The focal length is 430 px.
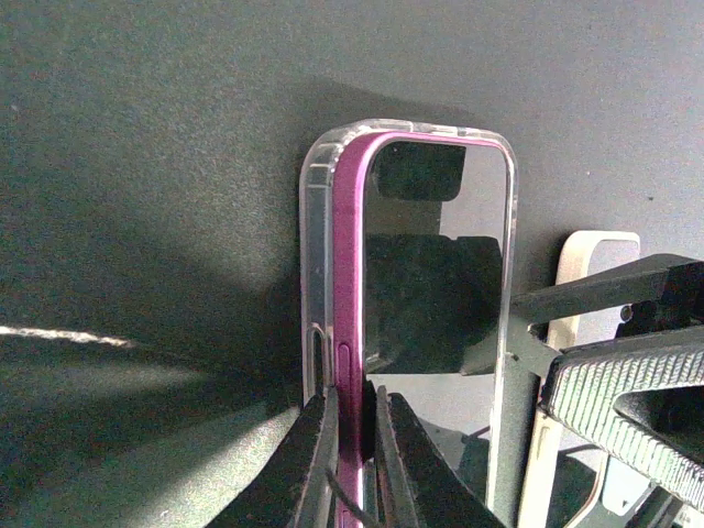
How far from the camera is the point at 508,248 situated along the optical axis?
0.125 m

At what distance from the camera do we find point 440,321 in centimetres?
11.0

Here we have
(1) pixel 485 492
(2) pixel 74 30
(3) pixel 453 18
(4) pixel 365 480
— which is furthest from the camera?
(1) pixel 485 492

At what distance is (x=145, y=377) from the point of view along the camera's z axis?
0.258 ft

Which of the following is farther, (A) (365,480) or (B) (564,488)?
(B) (564,488)

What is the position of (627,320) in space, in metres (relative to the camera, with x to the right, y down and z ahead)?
(0.103, 0.020, 0.161)

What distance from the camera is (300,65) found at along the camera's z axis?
89 mm

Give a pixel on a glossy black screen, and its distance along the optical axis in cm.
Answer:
(440, 276), 10.6 cm

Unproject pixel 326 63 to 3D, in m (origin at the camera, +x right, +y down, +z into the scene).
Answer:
(-0.006, -0.044, 0.093)

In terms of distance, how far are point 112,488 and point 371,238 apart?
0.221 feet

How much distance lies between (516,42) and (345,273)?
10.4 centimetres

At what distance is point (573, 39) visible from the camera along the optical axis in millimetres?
162

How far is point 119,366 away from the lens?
7.5cm

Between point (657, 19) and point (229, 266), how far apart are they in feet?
0.823

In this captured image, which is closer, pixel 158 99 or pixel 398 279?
pixel 158 99

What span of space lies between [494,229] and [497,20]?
0.066m

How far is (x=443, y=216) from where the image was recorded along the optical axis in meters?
0.102

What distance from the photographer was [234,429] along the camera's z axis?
0.304 ft

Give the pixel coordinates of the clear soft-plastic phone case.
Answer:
[312, 220]
